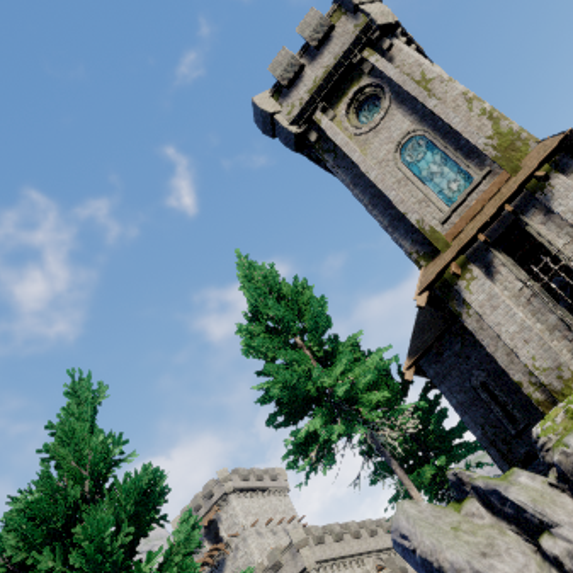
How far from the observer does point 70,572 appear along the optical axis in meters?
8.54

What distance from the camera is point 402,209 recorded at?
19.3 m

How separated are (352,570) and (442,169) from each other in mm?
47120

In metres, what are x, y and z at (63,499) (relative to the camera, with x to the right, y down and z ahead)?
(-3.20, 3.16, 8.71)

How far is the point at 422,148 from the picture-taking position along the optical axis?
20.1 m

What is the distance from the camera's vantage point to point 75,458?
9470 millimetres

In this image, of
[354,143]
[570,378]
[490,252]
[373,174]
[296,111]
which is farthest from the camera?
[296,111]

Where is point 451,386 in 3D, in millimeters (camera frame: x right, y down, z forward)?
(6321, 3766, 19736)

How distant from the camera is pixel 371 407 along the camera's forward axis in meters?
18.7

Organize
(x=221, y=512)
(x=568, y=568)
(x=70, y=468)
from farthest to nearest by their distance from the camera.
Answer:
(x=221, y=512) → (x=568, y=568) → (x=70, y=468)

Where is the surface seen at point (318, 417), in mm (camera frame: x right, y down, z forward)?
(1173, 4194, 17497)

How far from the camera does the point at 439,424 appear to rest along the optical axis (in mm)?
21041

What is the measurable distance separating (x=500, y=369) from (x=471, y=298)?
370cm

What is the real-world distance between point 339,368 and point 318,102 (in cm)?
1257

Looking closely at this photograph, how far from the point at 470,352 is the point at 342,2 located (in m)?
16.7

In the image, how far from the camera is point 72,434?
10.1 m

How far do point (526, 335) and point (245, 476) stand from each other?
61261mm

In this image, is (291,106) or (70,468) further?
(291,106)

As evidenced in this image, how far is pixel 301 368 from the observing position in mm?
18647

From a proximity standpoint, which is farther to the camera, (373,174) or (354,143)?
(354,143)

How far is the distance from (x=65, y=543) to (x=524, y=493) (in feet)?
32.0

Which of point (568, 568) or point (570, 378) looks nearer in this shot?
point (568, 568)

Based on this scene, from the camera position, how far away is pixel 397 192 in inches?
773
